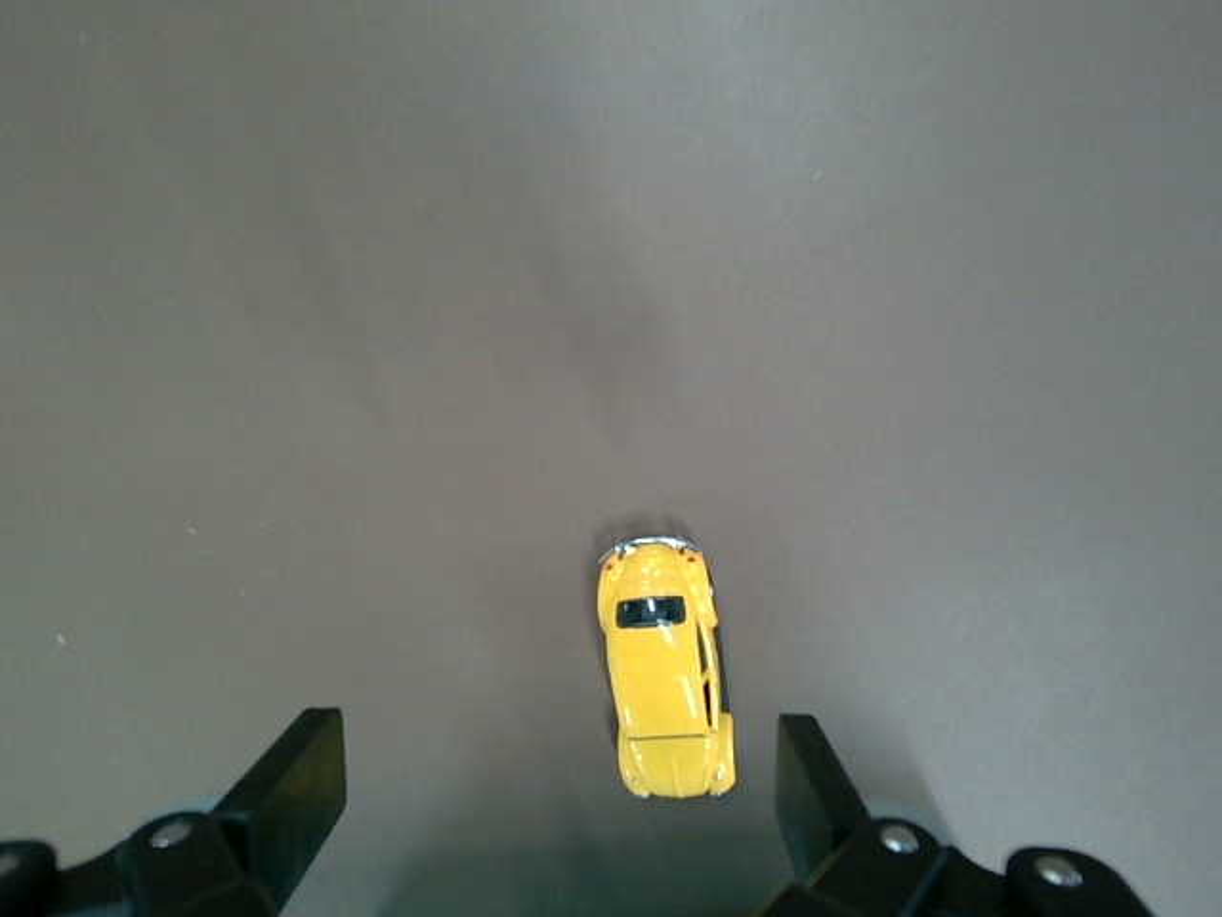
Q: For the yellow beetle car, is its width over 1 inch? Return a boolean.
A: true
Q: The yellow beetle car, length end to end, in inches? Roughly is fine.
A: 4 inches
